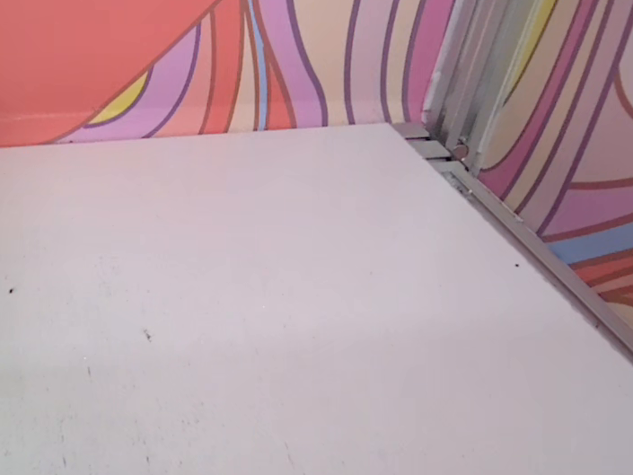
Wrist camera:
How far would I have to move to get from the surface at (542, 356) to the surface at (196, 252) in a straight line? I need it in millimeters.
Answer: 161mm
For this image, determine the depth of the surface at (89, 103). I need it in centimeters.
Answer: 41.5cm
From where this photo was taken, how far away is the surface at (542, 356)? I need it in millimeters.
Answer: 297mm
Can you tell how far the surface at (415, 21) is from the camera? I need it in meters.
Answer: 0.486m
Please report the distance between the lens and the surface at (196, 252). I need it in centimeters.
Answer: 31.1cm
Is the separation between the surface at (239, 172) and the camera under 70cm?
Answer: Yes
